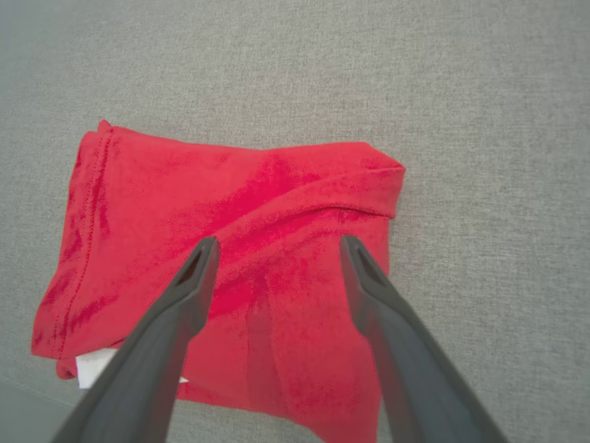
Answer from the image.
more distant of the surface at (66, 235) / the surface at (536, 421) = surface at (66, 235)
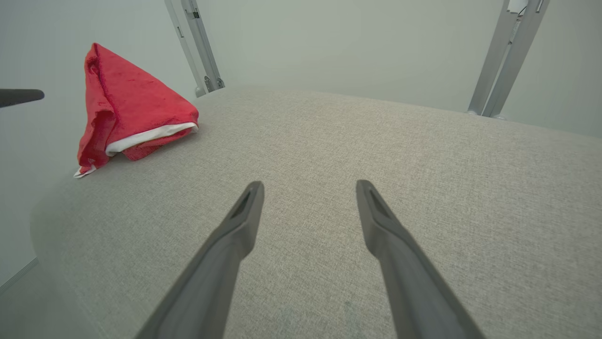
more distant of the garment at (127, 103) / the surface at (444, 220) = garment at (127, 103)
